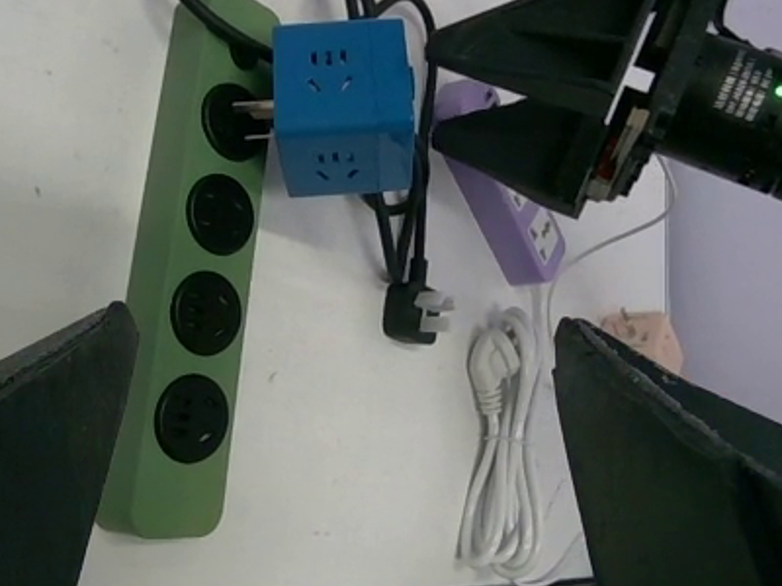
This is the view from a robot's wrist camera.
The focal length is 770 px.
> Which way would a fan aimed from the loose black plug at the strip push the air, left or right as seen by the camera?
left
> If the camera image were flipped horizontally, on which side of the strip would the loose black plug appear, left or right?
left
